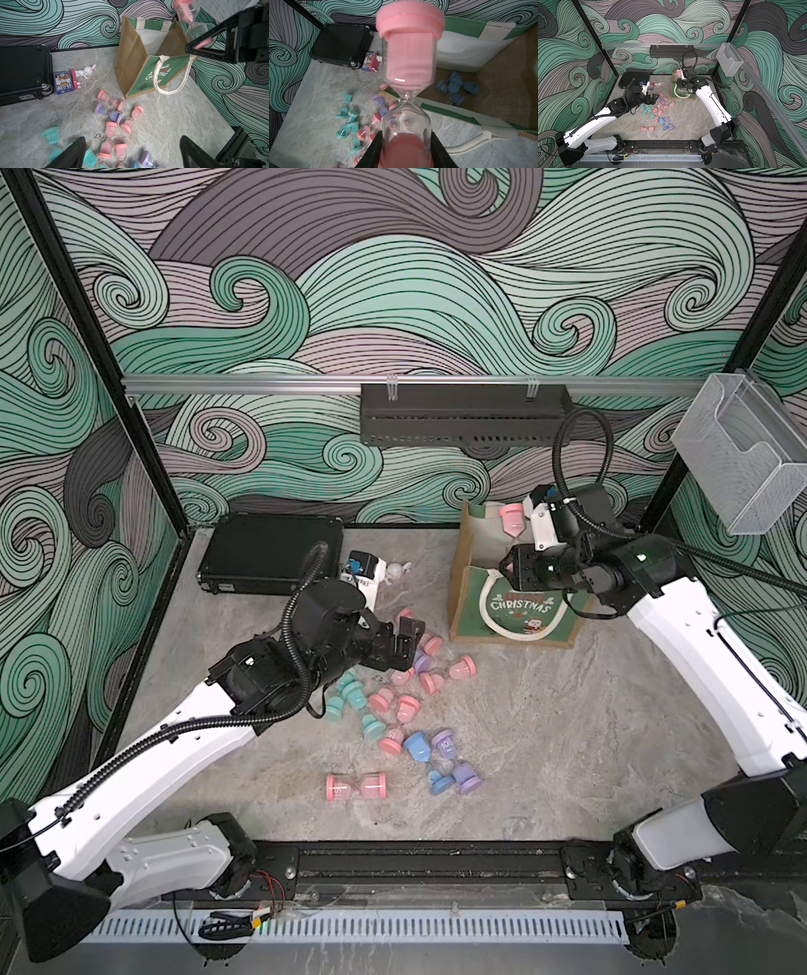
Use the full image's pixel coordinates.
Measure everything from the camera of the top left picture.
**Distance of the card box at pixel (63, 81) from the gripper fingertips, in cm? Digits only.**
39.8

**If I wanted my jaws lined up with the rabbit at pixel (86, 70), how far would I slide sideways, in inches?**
7.9 to the left

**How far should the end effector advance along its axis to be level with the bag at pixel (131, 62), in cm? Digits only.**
25.8

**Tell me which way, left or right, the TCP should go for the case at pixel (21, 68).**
left

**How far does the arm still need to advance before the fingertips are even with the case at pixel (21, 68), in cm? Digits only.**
24.7

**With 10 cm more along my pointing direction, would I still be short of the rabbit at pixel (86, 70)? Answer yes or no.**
yes

